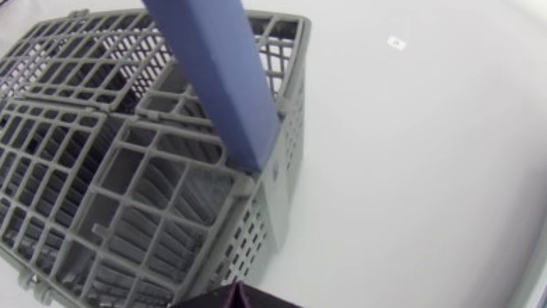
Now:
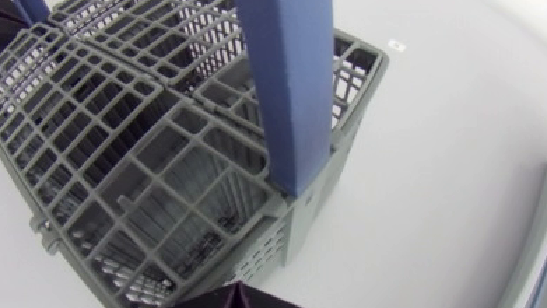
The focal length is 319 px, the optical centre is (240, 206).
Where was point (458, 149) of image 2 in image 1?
[460, 152]
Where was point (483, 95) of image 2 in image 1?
[489, 93]
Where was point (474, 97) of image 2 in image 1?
[480, 95]
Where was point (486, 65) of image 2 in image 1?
[493, 59]
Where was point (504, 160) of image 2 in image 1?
[511, 163]
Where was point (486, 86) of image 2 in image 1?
[493, 82]
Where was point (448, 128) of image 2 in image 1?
[450, 129]
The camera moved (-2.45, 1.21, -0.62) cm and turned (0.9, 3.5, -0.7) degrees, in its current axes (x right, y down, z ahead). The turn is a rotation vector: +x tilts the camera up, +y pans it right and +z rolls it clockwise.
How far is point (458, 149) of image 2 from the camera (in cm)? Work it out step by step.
In image 1: (460, 152)
Lens distortion: too large to triangulate
Depth ~ 22.6 cm
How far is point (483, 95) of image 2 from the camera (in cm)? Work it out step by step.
In image 1: (489, 93)
Lens distortion: too large to triangulate
Depth ~ 24.5 cm
